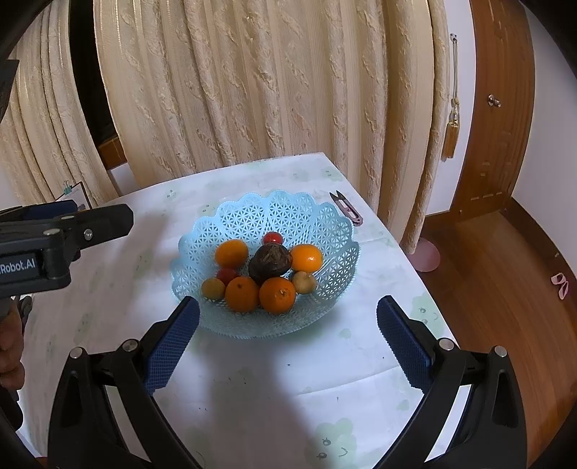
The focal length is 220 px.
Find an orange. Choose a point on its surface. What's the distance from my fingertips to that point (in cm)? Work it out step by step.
Where the fingertips would meet: pixel (288, 298), depth ≈ 12.9 cm
Orange: pixel (277, 293), depth ≈ 21.8 cm
Ahead = object depth − fingertip depth = 21.8 − 12.9 = 8.9 cm
Right of the fingertips ≈ -1.0 cm
Down from the fingertips ≈ 2.0 cm
Straight-line distance = √(ahead² + right² + down²) = √(8.9² + (-1.0)² + 2.0²) = 9.2 cm
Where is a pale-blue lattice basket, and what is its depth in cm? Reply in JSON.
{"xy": [293, 215], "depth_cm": 31.3}
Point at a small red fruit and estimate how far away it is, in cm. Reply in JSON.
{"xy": [271, 236], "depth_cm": 29.7}
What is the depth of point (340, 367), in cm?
18.2
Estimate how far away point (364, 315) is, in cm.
22.0
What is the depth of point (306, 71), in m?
0.58
